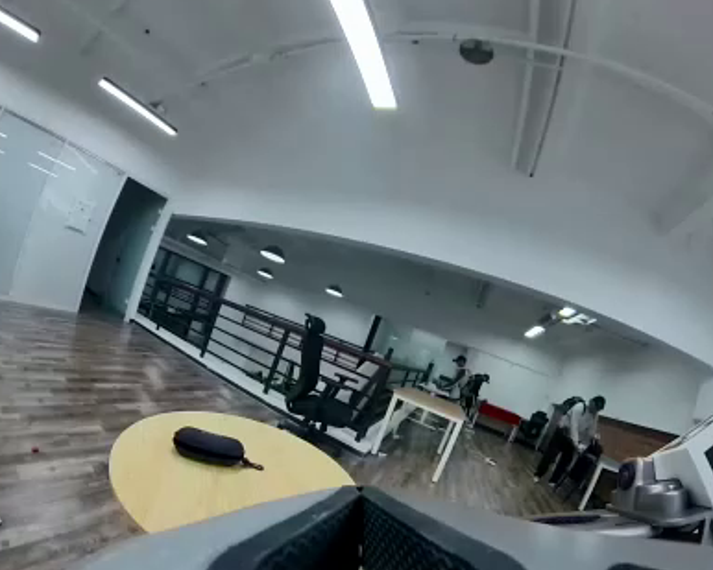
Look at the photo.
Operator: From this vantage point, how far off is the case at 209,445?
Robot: approximately 0.50 meters
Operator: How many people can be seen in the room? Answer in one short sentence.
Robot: There are two people in the room.
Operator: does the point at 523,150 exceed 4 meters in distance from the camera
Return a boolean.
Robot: false
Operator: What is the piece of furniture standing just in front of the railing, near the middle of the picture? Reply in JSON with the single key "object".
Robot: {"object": "black office chair"}
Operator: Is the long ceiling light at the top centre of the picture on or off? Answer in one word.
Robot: On
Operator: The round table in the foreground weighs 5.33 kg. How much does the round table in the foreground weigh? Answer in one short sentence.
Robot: The round table weighs 5.33 kg.
